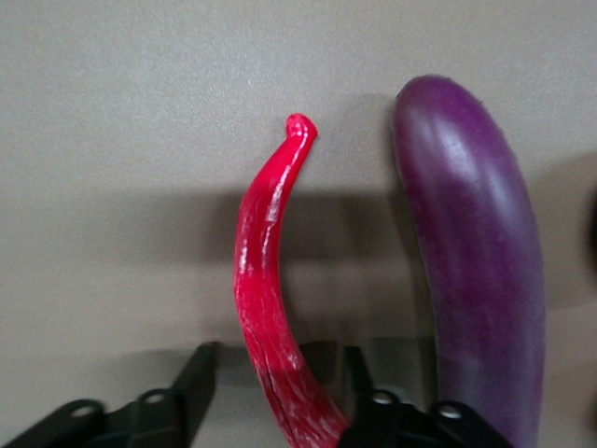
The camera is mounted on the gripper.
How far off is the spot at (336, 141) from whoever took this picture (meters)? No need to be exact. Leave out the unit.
0.14
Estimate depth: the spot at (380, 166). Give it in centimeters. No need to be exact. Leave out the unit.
14
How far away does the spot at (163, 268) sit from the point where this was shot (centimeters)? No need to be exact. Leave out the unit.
14
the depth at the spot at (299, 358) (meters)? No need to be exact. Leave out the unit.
0.14
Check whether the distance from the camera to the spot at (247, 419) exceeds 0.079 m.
yep
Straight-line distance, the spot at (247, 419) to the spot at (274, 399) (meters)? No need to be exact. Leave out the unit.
0.03
